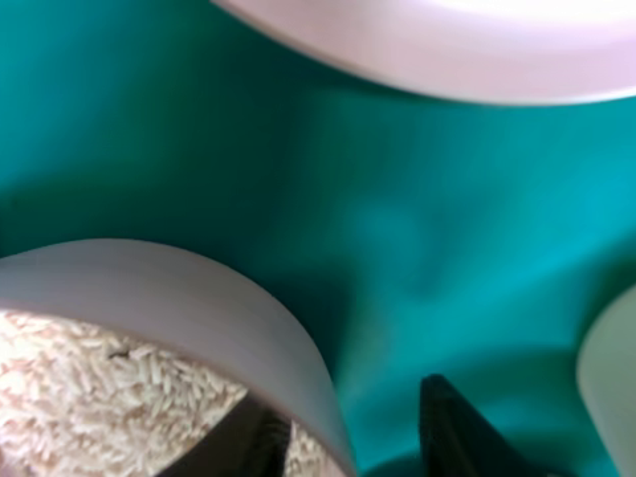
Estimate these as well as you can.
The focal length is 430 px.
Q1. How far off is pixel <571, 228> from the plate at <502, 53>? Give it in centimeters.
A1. About 4.8 cm.

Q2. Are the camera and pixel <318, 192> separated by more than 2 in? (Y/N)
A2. Y.

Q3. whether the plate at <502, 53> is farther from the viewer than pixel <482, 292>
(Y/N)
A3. N.

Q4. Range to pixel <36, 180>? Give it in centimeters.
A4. About 10.3 cm.

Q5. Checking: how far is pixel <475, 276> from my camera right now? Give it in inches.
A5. About 4.2 in.

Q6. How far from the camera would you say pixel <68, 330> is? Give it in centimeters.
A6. About 11.0 cm.

